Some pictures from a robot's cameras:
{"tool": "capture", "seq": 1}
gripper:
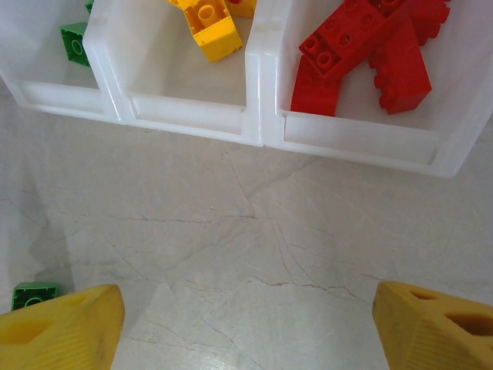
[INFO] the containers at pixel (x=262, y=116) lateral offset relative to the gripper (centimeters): right: 1.1
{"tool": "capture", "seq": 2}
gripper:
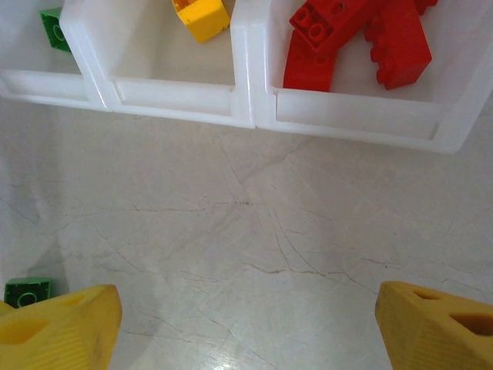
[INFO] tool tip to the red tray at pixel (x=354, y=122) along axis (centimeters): 10.7
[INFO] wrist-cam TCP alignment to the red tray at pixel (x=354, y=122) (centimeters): right: 6.3, up: 2.8
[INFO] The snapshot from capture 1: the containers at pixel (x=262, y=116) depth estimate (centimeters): 19.7
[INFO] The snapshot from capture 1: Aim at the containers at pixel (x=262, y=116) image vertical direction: up
